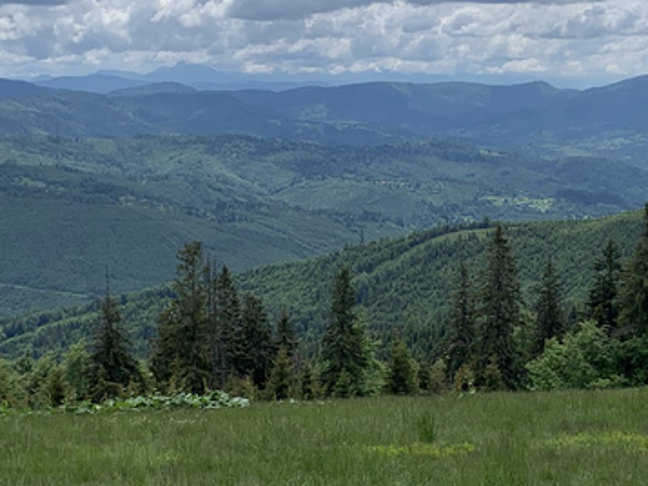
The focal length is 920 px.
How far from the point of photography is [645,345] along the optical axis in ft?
216

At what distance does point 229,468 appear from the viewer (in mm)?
12000

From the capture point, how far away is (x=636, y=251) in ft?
225

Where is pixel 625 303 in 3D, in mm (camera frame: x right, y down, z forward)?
(22563, 4607, 67135)

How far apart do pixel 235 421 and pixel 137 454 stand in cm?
461

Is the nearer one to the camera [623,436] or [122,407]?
[623,436]

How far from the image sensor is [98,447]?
14119 millimetres

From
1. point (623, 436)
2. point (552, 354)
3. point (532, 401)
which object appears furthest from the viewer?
point (552, 354)

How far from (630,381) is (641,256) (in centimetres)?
919

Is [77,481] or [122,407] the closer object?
[77,481]

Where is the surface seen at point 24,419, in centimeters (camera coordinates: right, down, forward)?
(-589, 351, 1934)

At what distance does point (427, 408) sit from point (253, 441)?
5.67 metres

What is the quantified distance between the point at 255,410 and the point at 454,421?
5554 mm

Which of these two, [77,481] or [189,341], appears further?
[189,341]

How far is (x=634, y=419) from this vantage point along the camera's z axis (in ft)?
52.0

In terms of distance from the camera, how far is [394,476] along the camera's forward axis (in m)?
11.2

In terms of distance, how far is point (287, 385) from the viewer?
7816 cm

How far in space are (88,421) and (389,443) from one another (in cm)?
733

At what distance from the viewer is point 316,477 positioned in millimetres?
11135

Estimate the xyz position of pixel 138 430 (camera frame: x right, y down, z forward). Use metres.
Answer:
(-3.12, 3.22, 16.43)

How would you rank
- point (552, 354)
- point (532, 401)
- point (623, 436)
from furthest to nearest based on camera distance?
1. point (552, 354)
2. point (532, 401)
3. point (623, 436)

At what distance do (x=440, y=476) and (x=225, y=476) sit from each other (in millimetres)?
2604

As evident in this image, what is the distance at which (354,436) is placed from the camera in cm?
1482
